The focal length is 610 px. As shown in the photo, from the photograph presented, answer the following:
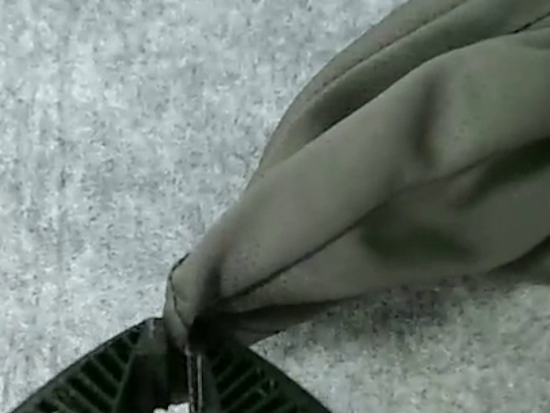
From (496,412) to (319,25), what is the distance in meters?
0.096

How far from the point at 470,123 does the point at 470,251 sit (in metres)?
0.027

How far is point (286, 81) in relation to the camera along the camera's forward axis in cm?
14.5

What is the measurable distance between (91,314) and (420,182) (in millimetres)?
85

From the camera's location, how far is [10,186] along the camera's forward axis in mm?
151

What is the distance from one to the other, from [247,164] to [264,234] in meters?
0.028

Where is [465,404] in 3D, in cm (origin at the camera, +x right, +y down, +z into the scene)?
(4.3, 4.5, 14.6)

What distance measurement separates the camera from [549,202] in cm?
13.0

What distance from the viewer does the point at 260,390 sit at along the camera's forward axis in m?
0.103

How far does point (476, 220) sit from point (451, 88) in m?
0.027

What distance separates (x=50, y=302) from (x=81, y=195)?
0.029 meters

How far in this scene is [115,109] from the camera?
0.482 ft

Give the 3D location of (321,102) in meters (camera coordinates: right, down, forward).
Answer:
(0.010, -0.022, 0.133)

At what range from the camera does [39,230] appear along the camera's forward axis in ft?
0.495

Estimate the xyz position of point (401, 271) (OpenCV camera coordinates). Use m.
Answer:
(0.026, 0.014, 0.131)

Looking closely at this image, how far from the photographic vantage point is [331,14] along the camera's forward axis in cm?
14.4

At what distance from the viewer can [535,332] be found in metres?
0.144

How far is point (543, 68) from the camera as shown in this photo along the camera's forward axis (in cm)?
12.2
